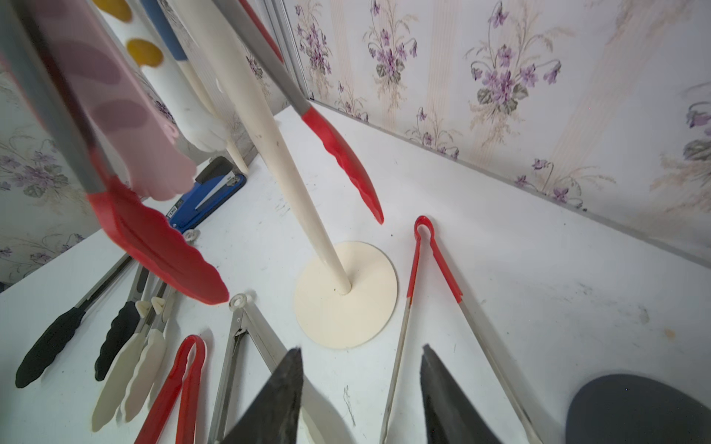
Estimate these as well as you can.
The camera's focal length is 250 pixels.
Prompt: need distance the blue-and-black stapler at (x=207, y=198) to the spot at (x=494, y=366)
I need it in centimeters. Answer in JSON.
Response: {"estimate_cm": 49.8}

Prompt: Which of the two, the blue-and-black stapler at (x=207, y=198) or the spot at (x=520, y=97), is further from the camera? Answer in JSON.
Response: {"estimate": "blue-and-black stapler at (x=207, y=198)"}

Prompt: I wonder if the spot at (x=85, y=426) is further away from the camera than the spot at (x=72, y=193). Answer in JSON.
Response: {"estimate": false}

